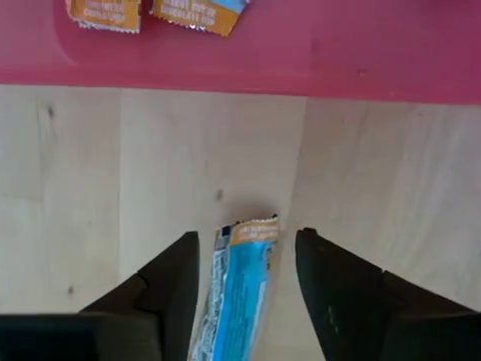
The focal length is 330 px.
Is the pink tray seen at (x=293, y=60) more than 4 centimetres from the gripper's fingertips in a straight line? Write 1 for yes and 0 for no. 1
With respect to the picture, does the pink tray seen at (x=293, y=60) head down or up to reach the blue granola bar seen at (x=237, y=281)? down
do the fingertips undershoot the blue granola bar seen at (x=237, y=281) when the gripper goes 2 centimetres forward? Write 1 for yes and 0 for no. 1
